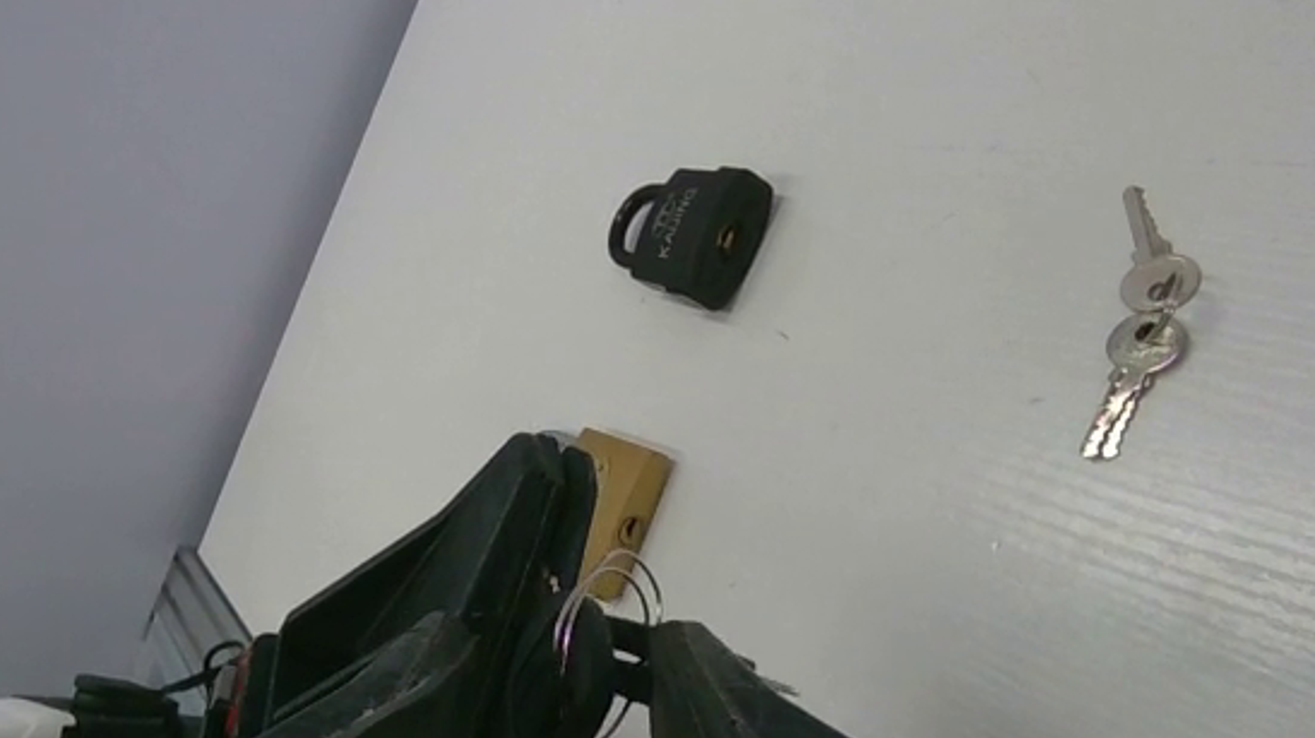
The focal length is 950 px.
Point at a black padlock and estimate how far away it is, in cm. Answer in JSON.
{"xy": [705, 227], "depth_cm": 38.0}
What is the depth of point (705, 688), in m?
0.104
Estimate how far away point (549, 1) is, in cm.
58.5
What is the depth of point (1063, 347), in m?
0.288
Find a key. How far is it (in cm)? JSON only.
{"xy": [1147, 342], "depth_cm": 26.6}
